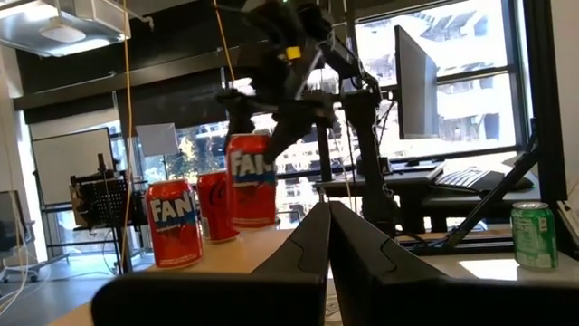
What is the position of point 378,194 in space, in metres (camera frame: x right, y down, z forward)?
(0.204, 0.067, 0.693)

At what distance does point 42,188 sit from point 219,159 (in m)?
1.834

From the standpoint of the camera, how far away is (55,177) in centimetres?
297.4

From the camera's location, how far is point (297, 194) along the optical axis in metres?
3.316

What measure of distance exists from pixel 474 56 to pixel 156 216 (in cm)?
365.1

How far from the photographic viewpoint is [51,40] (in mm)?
2946

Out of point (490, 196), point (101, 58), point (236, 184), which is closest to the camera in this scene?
point (236, 184)

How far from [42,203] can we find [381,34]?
416.3 centimetres

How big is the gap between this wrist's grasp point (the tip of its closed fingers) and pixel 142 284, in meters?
0.080

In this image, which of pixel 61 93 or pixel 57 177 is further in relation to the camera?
pixel 61 93

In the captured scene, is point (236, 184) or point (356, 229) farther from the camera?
point (236, 184)

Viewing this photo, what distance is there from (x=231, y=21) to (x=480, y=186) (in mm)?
3048

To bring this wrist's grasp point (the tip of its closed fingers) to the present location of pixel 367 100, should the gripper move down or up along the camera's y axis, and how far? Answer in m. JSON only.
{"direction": "up", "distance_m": 0.167}

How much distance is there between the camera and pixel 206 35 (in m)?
3.234

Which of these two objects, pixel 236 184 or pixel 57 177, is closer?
pixel 236 184

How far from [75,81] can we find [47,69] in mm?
383

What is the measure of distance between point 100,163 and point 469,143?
11.677ft

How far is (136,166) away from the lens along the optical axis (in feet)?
11.421

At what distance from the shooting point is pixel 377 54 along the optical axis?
3252 millimetres

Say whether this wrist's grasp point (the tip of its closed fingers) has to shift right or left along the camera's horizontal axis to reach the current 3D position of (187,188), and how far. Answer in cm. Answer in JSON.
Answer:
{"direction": "left", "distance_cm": 15.5}

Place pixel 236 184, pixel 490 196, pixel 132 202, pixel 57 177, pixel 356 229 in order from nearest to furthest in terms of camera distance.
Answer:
pixel 356 229, pixel 236 184, pixel 490 196, pixel 132 202, pixel 57 177

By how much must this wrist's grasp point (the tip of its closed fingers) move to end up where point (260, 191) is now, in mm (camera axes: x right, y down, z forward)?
(-51, 14, 267)

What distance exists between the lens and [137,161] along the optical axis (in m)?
3.475

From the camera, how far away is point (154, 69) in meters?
3.328

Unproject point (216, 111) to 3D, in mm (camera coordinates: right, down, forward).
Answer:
(-870, -623, 3367)

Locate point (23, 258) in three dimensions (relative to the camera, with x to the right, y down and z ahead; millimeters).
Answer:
(-2921, 1002, 3146)

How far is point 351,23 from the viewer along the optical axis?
314.2 cm
